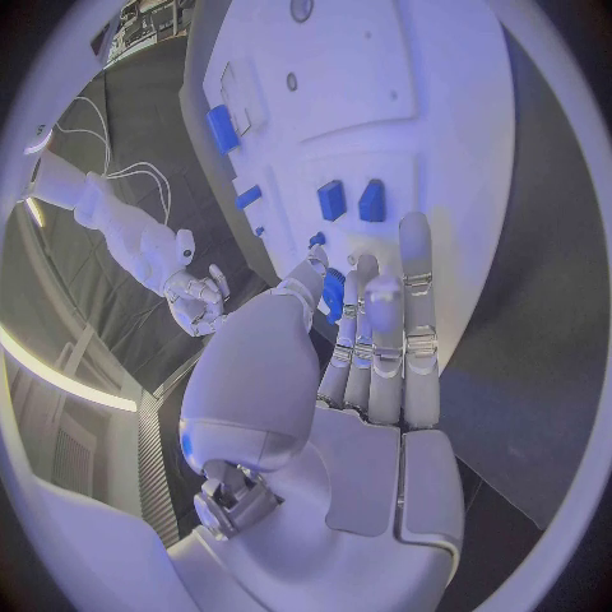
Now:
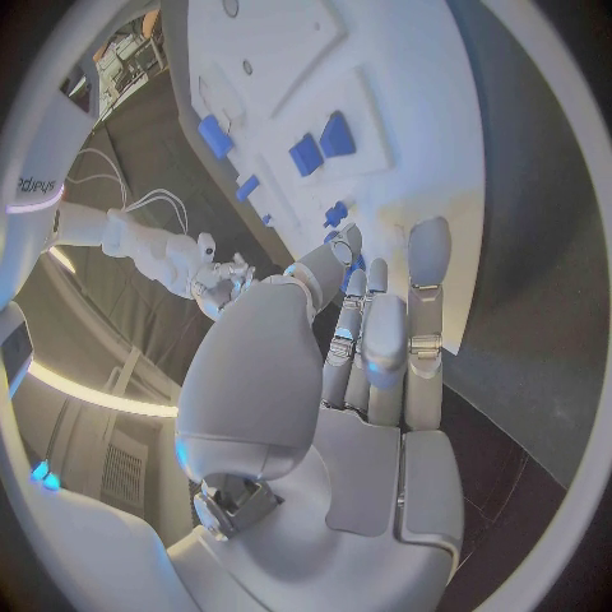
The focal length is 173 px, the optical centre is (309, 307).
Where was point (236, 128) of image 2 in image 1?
[251, 131]
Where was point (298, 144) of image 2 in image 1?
[328, 188]
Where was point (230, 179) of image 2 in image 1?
[225, 177]
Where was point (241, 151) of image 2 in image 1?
[249, 156]
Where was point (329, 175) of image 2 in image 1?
[349, 226]
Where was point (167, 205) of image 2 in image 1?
[147, 180]
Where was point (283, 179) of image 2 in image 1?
[291, 202]
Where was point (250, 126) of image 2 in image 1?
[269, 138]
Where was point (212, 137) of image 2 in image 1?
[220, 130]
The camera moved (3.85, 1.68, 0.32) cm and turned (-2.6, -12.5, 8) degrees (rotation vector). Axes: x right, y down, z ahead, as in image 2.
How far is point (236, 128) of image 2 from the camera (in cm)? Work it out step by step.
In image 1: (251, 131)
Lens distortion: too large to triangulate
Depth by eye ≈ 18.2 cm
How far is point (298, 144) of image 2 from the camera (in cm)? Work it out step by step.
In image 1: (328, 188)
Lens distortion: too large to triangulate
Depth by eye ≈ 10.7 cm
